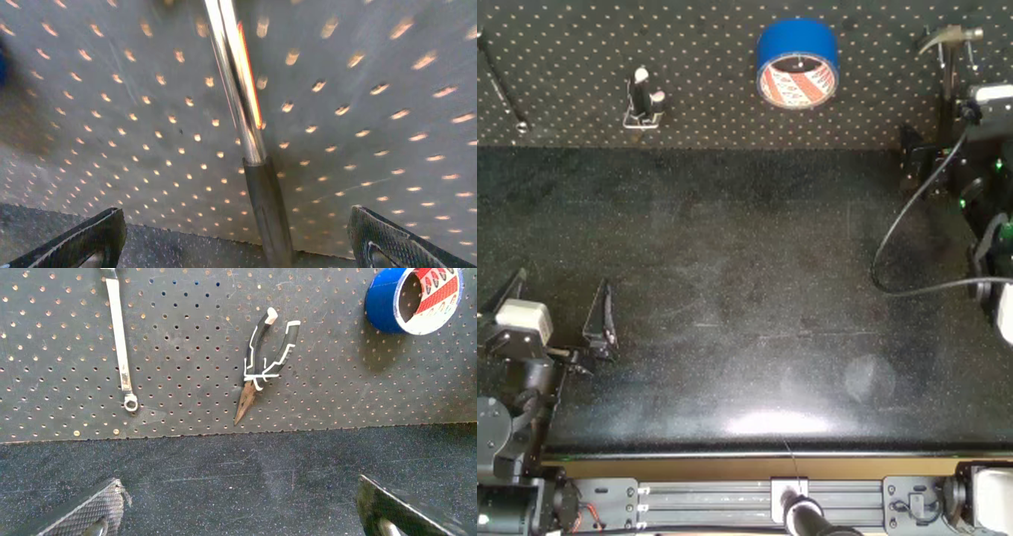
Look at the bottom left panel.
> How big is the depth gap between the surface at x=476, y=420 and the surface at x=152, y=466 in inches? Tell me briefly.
That's about 5.2 inches.
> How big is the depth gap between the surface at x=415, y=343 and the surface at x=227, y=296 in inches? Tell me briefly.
That's about 2.5 inches.
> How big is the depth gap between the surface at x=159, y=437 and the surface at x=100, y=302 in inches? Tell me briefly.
That's about 3.0 inches.
